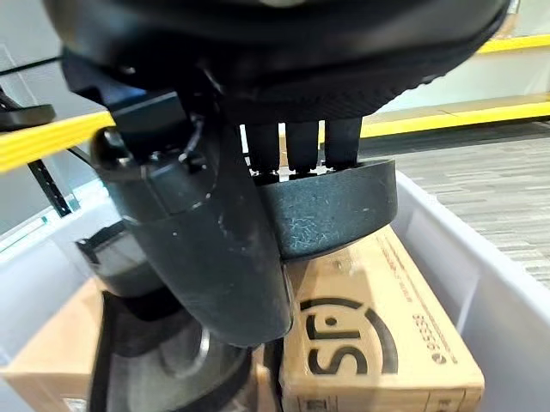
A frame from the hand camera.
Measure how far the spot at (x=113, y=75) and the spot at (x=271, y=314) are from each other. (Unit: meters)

Around 0.070m.

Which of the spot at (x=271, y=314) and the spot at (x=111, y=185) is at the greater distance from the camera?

It's the spot at (x=271, y=314).

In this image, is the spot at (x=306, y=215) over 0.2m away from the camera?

no

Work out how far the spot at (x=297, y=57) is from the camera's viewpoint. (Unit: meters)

Approximately 0.047m.

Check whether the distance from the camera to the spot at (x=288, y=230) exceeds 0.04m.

yes

